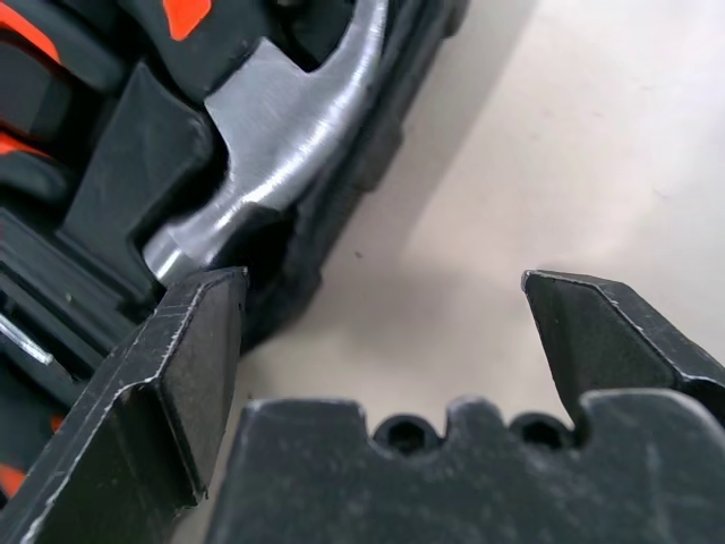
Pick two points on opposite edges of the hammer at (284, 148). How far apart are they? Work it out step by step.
Actual size ≈ 3.6 cm
Opposite edges: (208, 97), (329, 178)
Size in the image = √((329 - 208)² + (178 - 97)²) = 146 px
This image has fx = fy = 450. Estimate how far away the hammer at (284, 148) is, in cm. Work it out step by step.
Distance = focal length · actual size / size in the image = 450 · 3.6 / 146 = 11.1 cm
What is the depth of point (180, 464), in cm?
6.7
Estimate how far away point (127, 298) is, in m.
0.114
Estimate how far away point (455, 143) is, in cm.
11.6
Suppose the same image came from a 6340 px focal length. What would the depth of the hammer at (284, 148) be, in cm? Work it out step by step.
Distance = focal length · actual size / size in the image = 6340 · 3.6 / 146 = 156.3 cm
